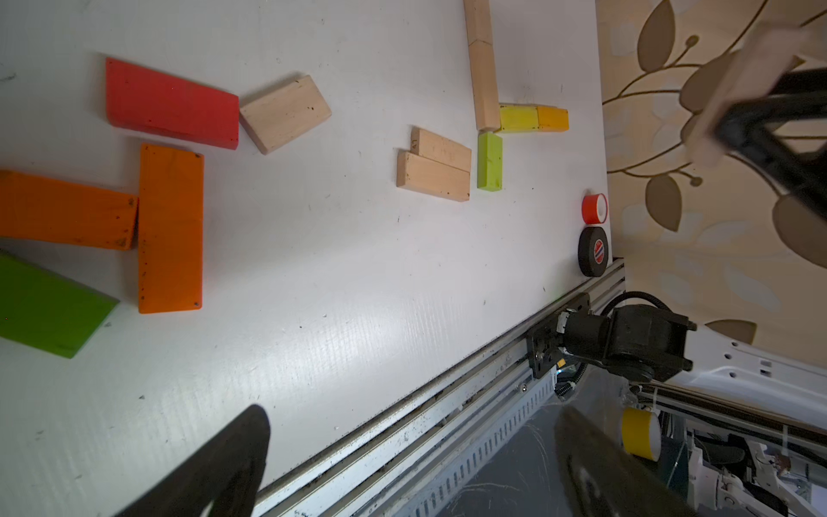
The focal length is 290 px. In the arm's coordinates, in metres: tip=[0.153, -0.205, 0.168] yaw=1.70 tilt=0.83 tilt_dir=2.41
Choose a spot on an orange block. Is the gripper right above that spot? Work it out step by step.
Orange block: at (170, 218)
Where the gripper would land: (280, 338)
Error right in the image: about -0.064 m
Error up in the image: about 0.076 m
Image right, in the arm's axes = (cos(yaw), sin(yaw)) = (cos(1.70), sin(1.70)) = (-0.129, 0.992)
Image up, in the arm's axes = (-sin(yaw), cos(yaw)) = (-0.992, -0.129)
Move = error right * image right + error up * image up = -0.064 * (-0.129, 0.992) + 0.076 * (-0.992, -0.129) = (-0.067, -0.073) m
Goal = tip + move = (0.153, -0.205) + (-0.067, -0.073) = (0.086, -0.278) m
Length of the move = sqrt((-0.067)^2 + (-0.073)^2) = 0.099 m
Lined up (within 0.02 m)? 0.099 >= 0.02, so no
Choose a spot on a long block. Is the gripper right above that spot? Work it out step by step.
Long block: at (156, 103)
Where the gripper would land: (280, 338)
Error right in the image: about -0.070 m
Error up in the image: about 0.135 m
Image right, in the arm's axes = (cos(yaw), sin(yaw)) = (cos(1.70), sin(1.70)) = (-0.129, 0.992)
Image up, in the arm's axes = (-sin(yaw), cos(yaw)) = (-0.992, -0.129)
Move = error right * image right + error up * image up = -0.070 * (-0.129, 0.992) + 0.135 * (-0.992, -0.129) = (-0.125, -0.087) m
Goal = tip + move = (0.153, -0.205) + (-0.125, -0.087) = (0.028, -0.292) m
Length of the move = sqrt((-0.125)^2 + (-0.087)^2) = 0.152 m
Lined up (within 0.02 m)? 0.152 >= 0.02, so no
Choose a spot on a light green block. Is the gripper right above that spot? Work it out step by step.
Light green block: at (489, 164)
Where the gripper would land: (280, 338)
Error right in the image: about 0.224 m
Error up in the image: about 0.162 m
Image right, in the arm's axes = (cos(yaw), sin(yaw)) = (cos(1.70), sin(1.70)) = (-0.129, 0.992)
Image up, in the arm's axes = (-sin(yaw), cos(yaw)) = (-0.992, -0.129)
Move = error right * image right + error up * image up = 0.224 * (-0.129, 0.992) + 0.162 * (-0.992, -0.129) = (-0.190, 0.201) m
Goal = tip + move = (0.153, -0.205) + (-0.190, 0.201) = (-0.037, -0.004) m
Length of the move = sqrt((-0.190)^2 + 0.201^2) = 0.277 m
Lined up (within 0.02 m)? 0.277 >= 0.02, so no
